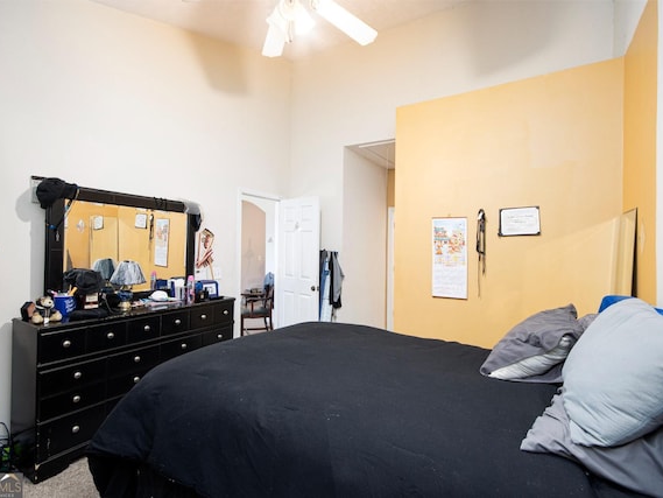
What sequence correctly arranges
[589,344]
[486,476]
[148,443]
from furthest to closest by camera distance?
1. [148,443]
2. [589,344]
3. [486,476]

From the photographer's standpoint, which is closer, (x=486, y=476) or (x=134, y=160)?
(x=486, y=476)

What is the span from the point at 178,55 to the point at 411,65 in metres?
2.38

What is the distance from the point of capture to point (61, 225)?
2.37 metres

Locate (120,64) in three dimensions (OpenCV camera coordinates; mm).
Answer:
(-1765, -1538, 2797)

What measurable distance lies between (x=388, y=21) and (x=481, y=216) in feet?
7.80

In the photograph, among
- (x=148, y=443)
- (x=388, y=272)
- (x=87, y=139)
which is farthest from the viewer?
(x=388, y=272)

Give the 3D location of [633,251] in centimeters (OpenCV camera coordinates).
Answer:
(179, 1, 208)

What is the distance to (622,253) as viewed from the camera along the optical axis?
2227mm

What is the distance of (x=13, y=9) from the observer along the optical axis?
7.21 feet

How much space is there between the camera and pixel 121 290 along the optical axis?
2713mm

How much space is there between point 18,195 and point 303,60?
351 centimetres

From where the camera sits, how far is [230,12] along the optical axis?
10.3 ft

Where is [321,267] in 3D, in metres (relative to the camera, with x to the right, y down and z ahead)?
(-0.13, 0.23, 4.13)

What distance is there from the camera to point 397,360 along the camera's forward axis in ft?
5.34

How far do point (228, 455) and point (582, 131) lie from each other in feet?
9.70

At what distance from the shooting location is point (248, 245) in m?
6.16

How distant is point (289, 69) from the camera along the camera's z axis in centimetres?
452

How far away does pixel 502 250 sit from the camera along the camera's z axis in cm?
275

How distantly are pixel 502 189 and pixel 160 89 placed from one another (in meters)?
3.12

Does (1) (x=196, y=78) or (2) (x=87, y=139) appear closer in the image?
(2) (x=87, y=139)

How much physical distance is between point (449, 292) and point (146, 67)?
10.9 ft

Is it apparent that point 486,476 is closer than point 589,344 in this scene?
Yes
